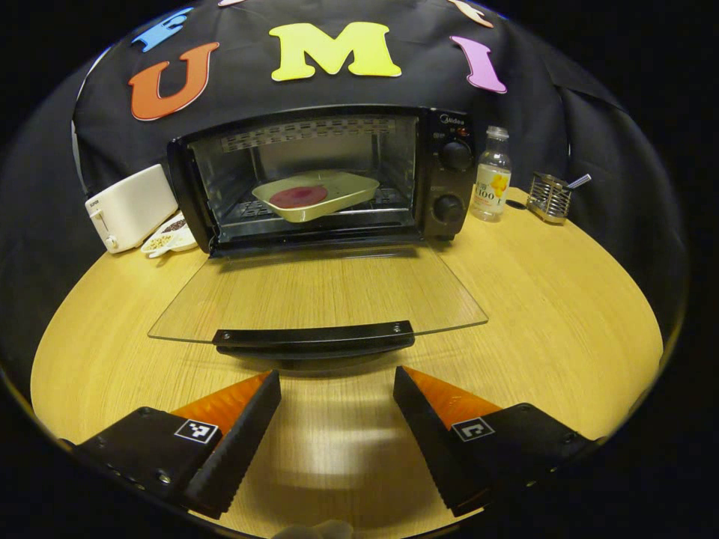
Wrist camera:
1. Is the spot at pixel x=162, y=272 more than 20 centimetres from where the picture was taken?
yes
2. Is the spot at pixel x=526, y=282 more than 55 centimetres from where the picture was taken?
no
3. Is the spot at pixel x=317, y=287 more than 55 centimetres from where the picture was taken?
no
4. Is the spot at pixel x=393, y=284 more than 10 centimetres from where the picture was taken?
yes
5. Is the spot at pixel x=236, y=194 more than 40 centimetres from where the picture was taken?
no
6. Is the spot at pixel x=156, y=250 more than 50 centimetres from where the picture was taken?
no
